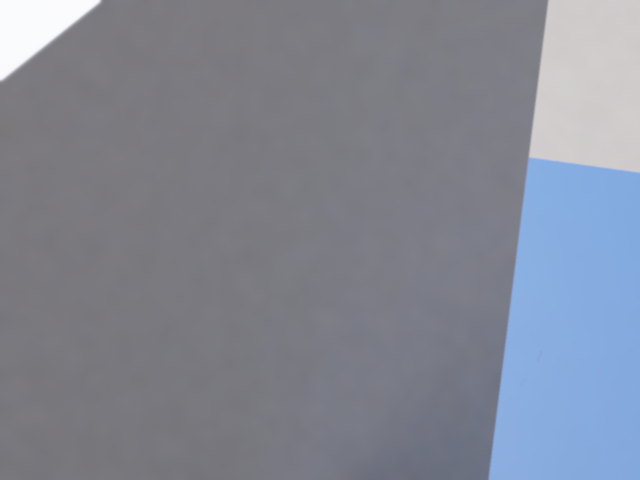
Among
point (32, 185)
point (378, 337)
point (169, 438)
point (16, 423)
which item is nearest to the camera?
point (32, 185)

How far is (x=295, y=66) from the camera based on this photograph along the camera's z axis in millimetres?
521

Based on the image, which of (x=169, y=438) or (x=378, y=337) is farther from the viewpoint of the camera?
(x=378, y=337)

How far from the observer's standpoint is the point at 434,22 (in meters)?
0.57

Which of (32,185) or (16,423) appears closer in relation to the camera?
(32,185)

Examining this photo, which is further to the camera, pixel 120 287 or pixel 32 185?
pixel 120 287

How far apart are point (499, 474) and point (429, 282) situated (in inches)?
12.46

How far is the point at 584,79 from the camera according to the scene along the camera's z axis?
2.22 metres

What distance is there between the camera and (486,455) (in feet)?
2.58

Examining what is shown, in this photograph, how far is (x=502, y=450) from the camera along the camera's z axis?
968mm

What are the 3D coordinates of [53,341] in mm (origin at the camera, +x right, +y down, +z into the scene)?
(-57, 22, 500)

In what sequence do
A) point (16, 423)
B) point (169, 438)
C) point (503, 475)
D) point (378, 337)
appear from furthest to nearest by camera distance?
point (503, 475), point (378, 337), point (169, 438), point (16, 423)

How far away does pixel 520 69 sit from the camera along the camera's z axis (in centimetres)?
62.7

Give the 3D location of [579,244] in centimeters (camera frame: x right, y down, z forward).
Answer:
(11.5, 0.2, 103.4)

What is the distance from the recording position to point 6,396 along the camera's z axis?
496 mm

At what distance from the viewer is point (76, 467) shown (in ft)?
1.78

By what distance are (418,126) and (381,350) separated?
0.289 feet

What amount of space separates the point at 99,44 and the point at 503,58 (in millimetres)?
187

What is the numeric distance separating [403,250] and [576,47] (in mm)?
1646

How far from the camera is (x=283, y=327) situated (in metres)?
0.59

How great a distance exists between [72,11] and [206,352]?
144 mm

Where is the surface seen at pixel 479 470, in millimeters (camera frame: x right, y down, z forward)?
(54, 78, 791)

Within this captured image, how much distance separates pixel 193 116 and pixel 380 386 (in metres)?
0.19
